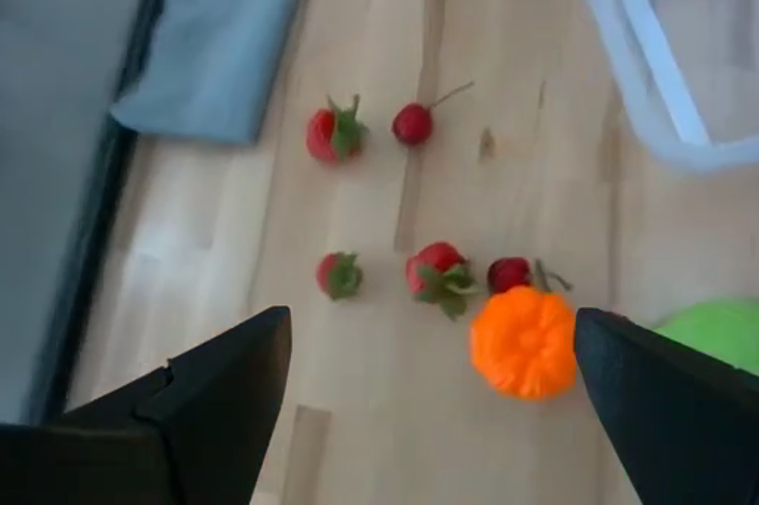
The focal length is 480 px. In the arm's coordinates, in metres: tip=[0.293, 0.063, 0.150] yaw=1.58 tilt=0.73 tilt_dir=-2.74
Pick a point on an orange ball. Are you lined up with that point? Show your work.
Orange ball: pixel (523, 340)
Where the gripper would land, going straight down: (497, 362)
Offset right in the image ≈ 0.012 m
Offset up in the image ≈ 0.009 m
Image right, in the arm's axes = (cos(yaw), sin(yaw)) = (cos(1.58), sin(1.58)) = (-0.009, 1.000)
Image up, in the arm's axes = (-sin(yaw), cos(yaw)) = (-1.000, -0.009)
Move = offset right × image right + offset up × image up = 0.012 × (-0.009, 1.000) + 0.009 × (-1.000, -0.009) = (-0.009, 0.012) m
Goal = tip + move = (0.293, 0.063) + (-0.009, 0.012) = (0.284, 0.075) m
Distance to move = √((-0.009)² + 0.012²) = 0.015 m
Lined up (within 0.02 m)? 0.015 < 0.02, so yes
